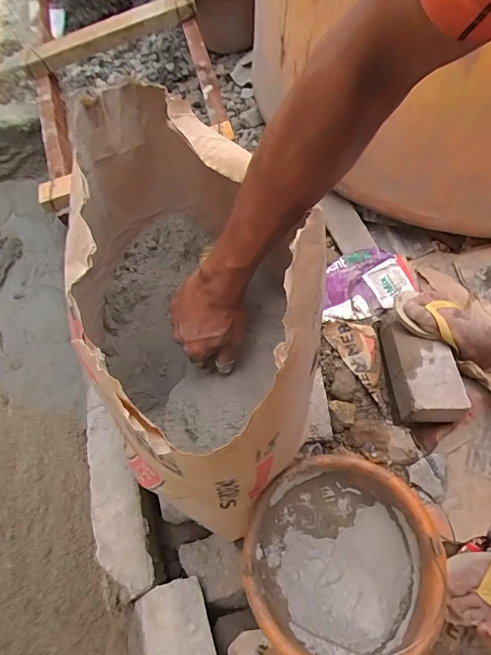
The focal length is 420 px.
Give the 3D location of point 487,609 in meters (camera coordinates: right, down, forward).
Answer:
(0.357, 0.415, 0.625)

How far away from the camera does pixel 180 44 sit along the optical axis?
143.4cm

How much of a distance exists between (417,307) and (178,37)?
1.27m

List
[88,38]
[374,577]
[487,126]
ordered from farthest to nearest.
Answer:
[88,38] → [487,126] → [374,577]

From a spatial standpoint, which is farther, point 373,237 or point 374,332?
point 373,237

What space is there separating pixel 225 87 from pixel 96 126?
0.98 meters

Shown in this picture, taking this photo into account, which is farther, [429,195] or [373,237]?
[373,237]

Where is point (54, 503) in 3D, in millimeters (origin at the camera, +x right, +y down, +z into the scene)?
(-366, 336, 810)

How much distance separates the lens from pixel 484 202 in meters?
0.82

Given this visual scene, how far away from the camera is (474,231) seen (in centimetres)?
87.9

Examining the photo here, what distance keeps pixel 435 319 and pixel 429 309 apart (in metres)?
0.02

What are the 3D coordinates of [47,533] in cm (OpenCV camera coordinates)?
(-36.6, 37.9, 78.2)

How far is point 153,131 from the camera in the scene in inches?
18.33

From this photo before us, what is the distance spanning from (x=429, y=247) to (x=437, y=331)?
276 mm

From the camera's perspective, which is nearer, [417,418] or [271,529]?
[271,529]

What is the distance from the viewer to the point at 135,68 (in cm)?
141.8

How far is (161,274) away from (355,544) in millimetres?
457

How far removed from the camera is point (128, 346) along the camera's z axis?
0.58m

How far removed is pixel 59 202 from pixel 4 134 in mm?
532

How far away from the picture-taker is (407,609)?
1.747 feet

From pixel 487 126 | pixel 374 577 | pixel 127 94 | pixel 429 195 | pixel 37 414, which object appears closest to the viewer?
pixel 127 94

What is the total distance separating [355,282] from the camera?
0.91 metres

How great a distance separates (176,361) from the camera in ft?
2.04
